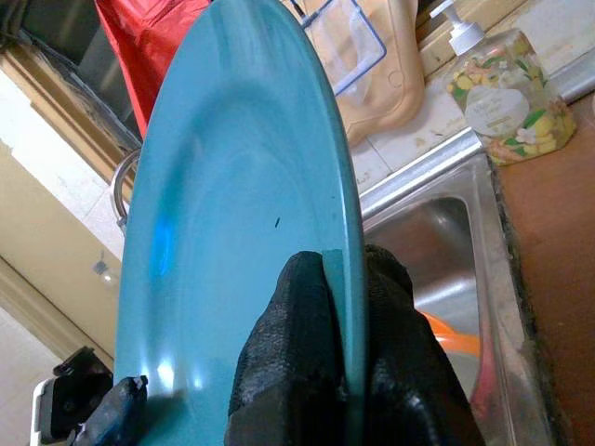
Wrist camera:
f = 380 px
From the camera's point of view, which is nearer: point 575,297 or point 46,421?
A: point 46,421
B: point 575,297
B
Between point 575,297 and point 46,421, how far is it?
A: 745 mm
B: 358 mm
B
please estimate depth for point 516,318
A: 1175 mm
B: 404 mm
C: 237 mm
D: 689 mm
C
